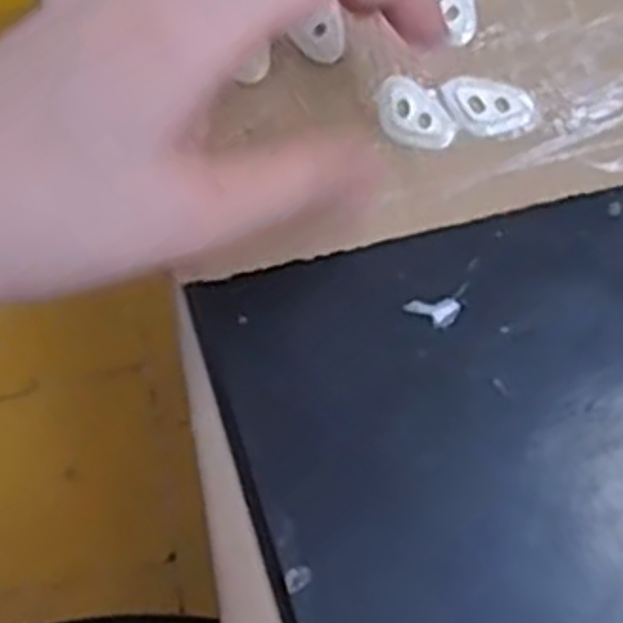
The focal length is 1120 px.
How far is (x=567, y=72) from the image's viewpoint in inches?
12.62

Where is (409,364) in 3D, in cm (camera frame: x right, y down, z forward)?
(2.7, 1.4, 30.7)

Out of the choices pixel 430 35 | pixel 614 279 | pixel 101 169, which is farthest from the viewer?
pixel 614 279

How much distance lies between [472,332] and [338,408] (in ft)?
0.138

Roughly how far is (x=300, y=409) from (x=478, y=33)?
12.2 cm

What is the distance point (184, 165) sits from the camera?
253mm

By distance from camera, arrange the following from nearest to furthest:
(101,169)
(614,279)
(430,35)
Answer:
(101,169) < (430,35) < (614,279)

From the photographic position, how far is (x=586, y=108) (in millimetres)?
318

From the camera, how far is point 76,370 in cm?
113.6

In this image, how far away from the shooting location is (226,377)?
1.030 feet

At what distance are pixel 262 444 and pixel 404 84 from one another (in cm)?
11.1

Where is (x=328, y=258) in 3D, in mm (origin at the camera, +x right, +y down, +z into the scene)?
(5, -15, 320)

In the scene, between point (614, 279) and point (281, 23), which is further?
point (614, 279)

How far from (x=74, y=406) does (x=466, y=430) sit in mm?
894

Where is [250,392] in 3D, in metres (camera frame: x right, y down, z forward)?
(-0.017, 0.022, 0.311)

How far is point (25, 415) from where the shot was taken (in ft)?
3.754

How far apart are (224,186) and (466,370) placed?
8.9 centimetres

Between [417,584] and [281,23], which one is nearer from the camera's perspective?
[281,23]

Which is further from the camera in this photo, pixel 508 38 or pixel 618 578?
pixel 508 38

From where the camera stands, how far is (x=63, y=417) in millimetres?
1145

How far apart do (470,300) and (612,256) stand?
0.135 feet

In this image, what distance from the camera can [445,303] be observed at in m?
0.311

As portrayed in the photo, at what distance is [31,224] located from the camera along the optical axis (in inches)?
9.70
